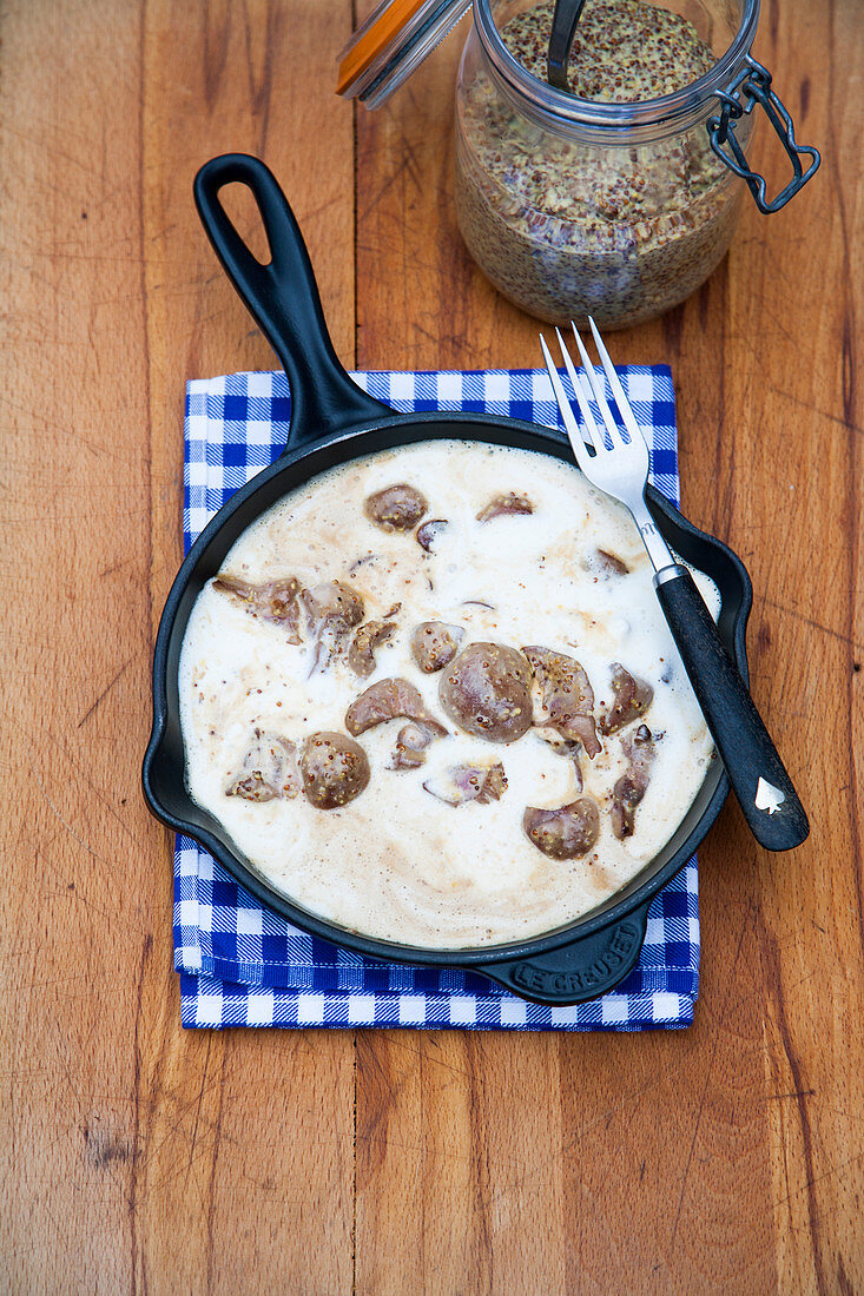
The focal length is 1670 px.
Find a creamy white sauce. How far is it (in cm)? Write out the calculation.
Pixel: (395, 814)
Endpoints: (368, 934), (515, 453)
Apparent size = √((515 − 368)² + (934 − 453)²) = 503 px
Real size ≈ 18.0 cm
Distance from the camera = focal length × real size ÷ apparent size = 1670 × 18.0 ÷ 503 = 59.8 cm
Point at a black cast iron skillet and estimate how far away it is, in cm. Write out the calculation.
Pixel: (331, 445)
Endpoints: (202, 173), (571, 997)
Apparent size = √((571 − 202)² + (997 − 173)²) = 903 px
Real size ≈ 32.4 cm
Distance from the camera = focal length × real size ÷ apparent size = 1670 × 32.4 ÷ 903 = 59.9 cm
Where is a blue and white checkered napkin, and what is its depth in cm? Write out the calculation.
Pixel: (324, 973)
Endpoints: (371, 377), (397, 1025)
Apparent size = √((397 − 371)² + (1025 − 377)²) = 649 px
Real size ≈ 24.1 cm
Distance from the camera = focal length × real size ÷ apparent size = 1670 × 24.1 ÷ 649 = 62.0 cm
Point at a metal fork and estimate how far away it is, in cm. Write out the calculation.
Pixel: (680, 601)
Endpoints: (555, 329), (789, 846)
Apparent size = √((789 − 555)² + (846 − 329)²) = 567 px
Real size ≈ 19.3 cm
Distance from the camera = focal length × real size ÷ apparent size = 1670 × 19.3 ÷ 567 = 56.8 cm
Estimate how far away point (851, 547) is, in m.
0.656
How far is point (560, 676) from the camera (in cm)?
58.8
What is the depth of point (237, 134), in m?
0.682
